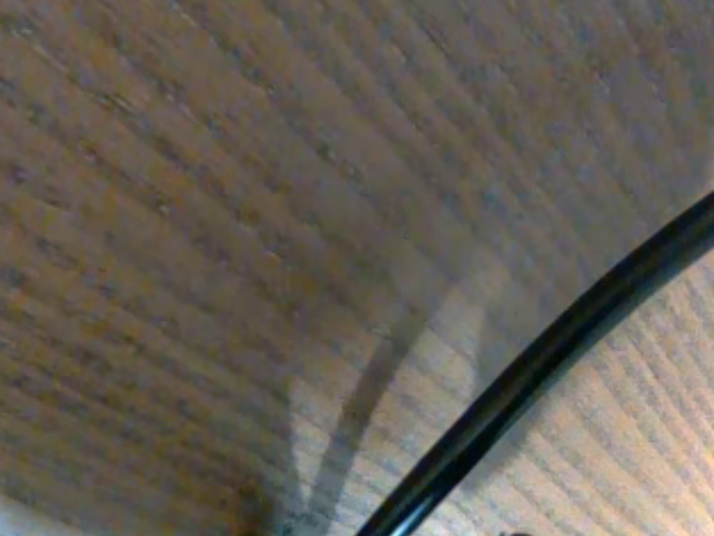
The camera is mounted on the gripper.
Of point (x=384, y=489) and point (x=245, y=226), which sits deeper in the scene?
point (x=384, y=489)
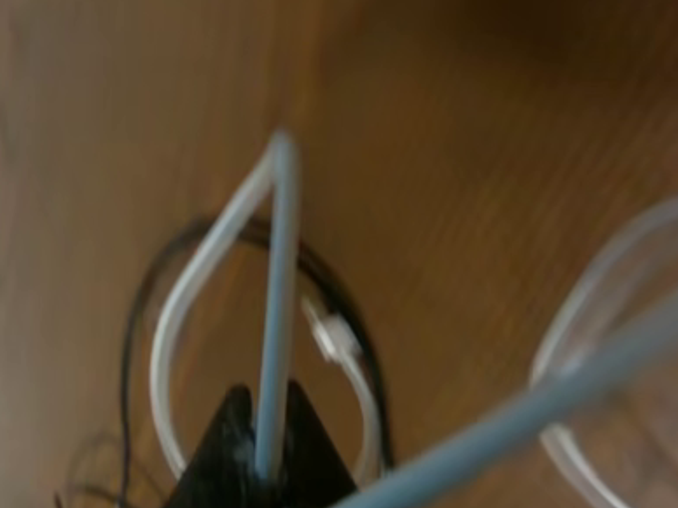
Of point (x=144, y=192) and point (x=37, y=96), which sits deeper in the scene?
point (x=37, y=96)
